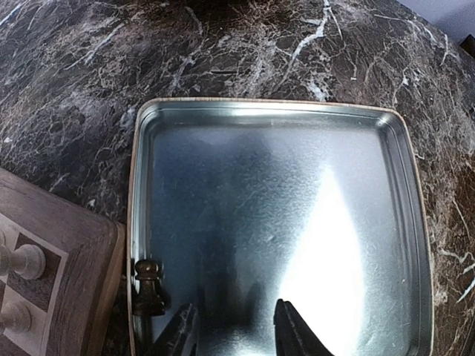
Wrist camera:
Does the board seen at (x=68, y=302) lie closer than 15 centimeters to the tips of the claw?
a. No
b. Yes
b.
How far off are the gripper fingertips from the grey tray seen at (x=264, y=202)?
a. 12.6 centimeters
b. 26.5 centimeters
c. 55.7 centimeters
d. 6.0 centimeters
d.
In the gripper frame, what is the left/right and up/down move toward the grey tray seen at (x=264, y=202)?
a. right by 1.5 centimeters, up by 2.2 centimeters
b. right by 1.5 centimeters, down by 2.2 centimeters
a.
